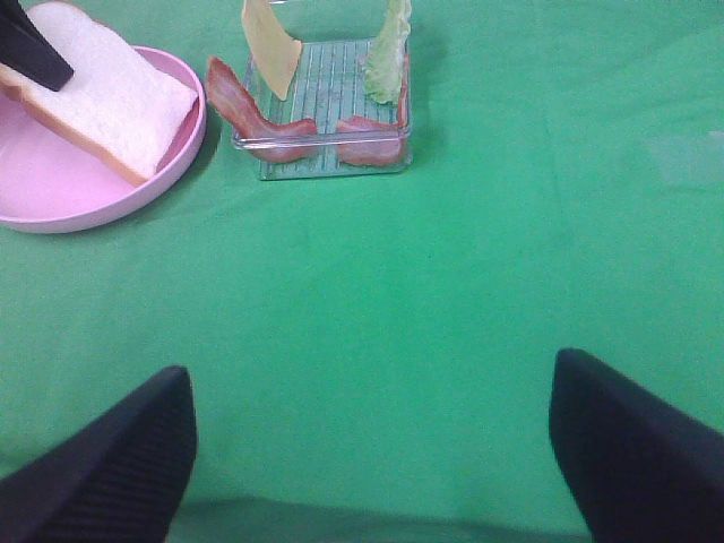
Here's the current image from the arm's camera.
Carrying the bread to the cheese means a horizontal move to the right in the frame.
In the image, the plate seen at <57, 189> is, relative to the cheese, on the left.
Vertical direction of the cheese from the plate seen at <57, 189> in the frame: up
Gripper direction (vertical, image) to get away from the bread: down.
